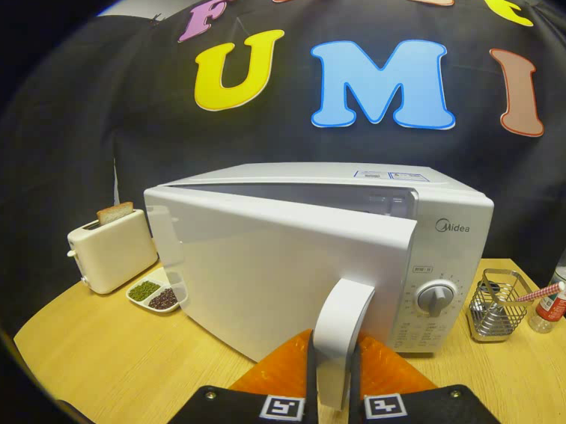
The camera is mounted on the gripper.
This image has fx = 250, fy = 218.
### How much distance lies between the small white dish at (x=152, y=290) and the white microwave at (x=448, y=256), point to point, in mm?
533 millimeters

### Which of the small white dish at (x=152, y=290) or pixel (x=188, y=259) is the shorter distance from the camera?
pixel (x=188, y=259)

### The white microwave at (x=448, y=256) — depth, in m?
0.170 meters

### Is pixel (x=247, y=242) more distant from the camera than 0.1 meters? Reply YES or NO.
YES

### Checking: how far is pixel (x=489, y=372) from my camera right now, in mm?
152 millimeters

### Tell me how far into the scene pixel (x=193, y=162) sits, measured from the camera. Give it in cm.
72.4 centimeters

